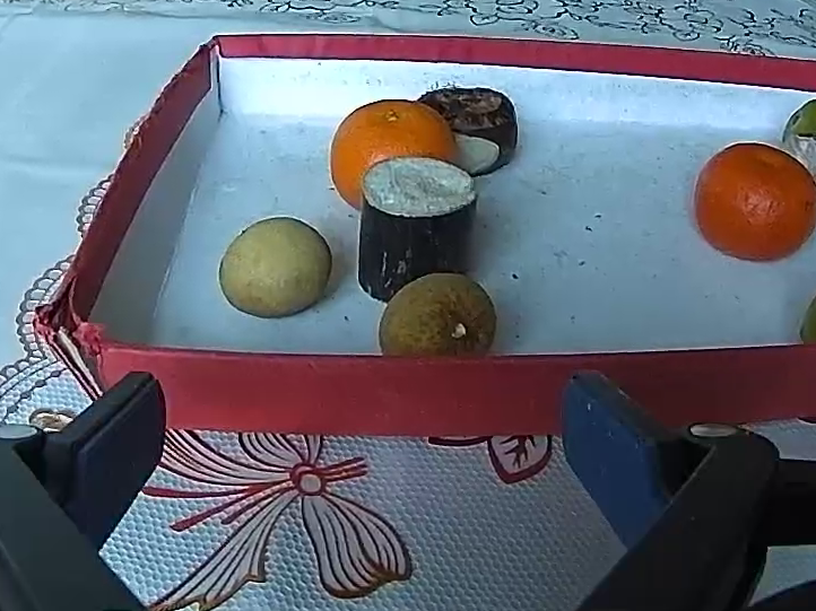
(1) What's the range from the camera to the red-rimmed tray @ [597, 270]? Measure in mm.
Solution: 264 mm
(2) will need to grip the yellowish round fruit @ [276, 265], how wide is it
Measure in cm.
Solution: 3.2 cm
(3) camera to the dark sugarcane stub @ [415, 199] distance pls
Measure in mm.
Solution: 237 mm
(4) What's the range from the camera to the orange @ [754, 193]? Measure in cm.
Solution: 25.8 cm
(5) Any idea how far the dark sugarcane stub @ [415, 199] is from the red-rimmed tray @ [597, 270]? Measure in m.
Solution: 0.071 m
